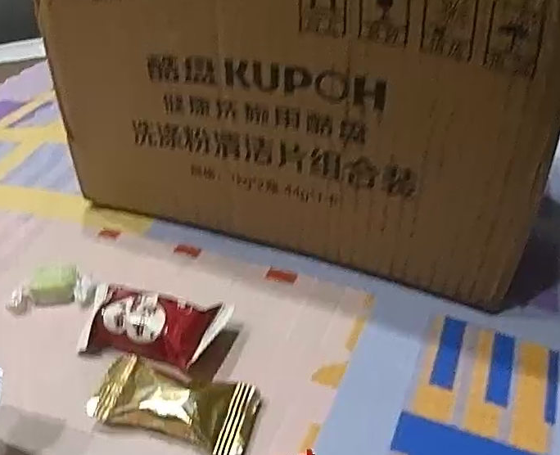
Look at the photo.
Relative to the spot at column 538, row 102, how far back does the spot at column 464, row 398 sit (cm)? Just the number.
2.4
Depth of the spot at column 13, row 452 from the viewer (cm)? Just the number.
15.6
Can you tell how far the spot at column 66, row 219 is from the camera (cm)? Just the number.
28.0
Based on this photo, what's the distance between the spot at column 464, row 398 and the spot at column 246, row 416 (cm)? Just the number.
8.3
